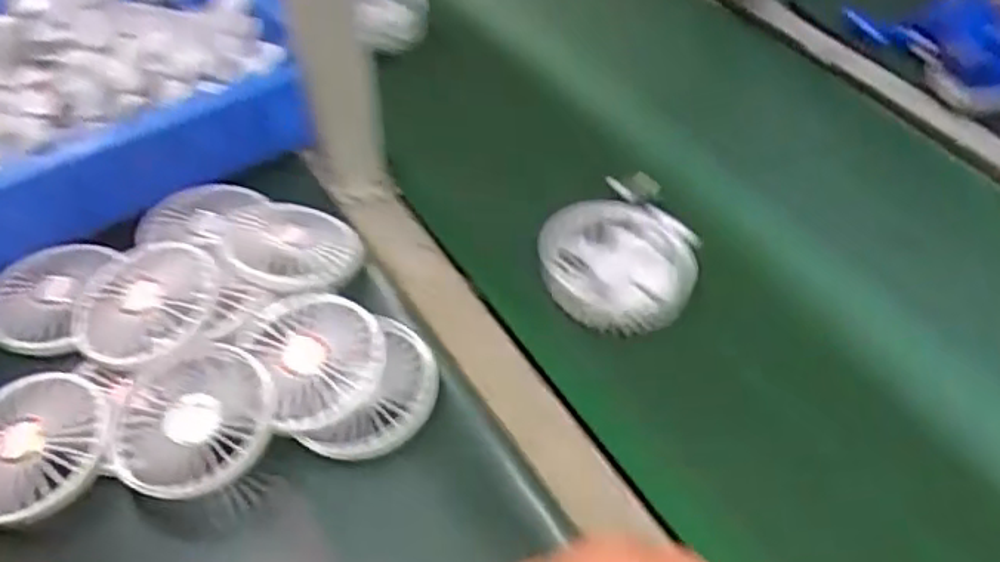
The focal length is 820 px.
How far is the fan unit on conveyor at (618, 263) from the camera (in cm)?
57.3
